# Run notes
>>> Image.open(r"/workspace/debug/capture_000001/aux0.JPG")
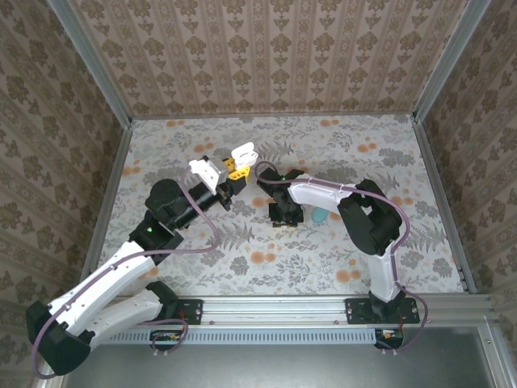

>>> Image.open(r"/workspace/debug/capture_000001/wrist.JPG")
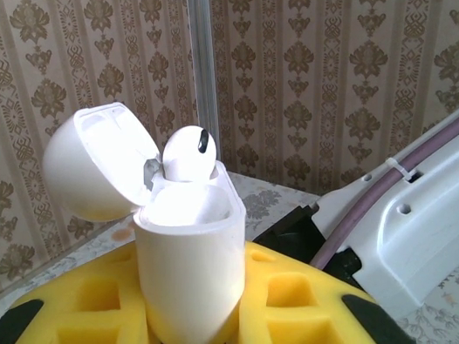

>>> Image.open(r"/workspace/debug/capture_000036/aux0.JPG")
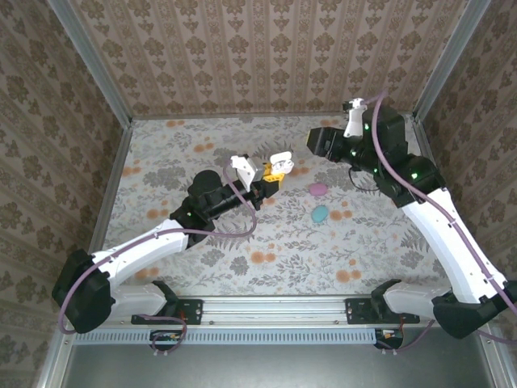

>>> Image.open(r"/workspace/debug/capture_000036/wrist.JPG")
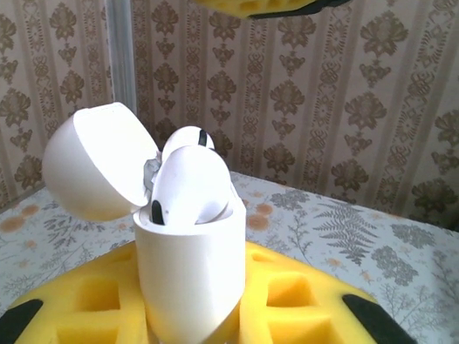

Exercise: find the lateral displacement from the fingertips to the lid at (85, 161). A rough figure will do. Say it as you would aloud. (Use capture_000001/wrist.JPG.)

Two centimetres to the left.

